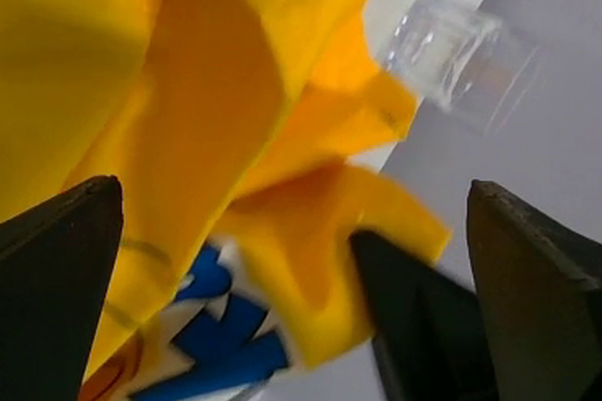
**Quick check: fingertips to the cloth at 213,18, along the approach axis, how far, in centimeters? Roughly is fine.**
6 centimeters

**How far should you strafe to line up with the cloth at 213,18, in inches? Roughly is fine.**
1 inch left

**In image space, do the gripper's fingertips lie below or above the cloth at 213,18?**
below

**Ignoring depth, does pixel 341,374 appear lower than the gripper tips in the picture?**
yes

